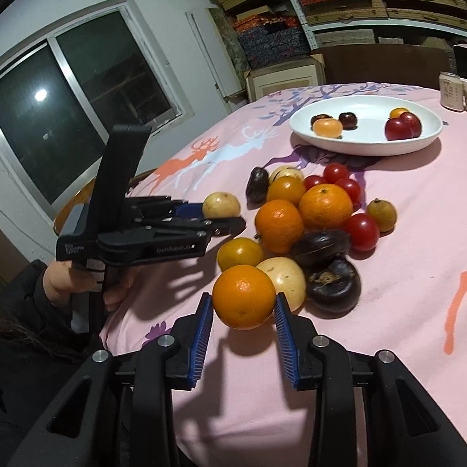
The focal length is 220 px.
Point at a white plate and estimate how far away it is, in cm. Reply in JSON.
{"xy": [368, 127], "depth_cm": 29.3}
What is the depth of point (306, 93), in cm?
56.0
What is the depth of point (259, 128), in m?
0.451
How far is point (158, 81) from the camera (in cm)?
115.8
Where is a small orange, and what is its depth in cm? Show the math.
Location: (243, 292)
Opposite edges: (243, 264), (243, 329)
Size in the image = 329 - 264 = 65 px
Actual size ≈ 3.4 cm
Depth = focal length × actual size / size in the image = 220 × 3.4 / 65 = 11.5 cm
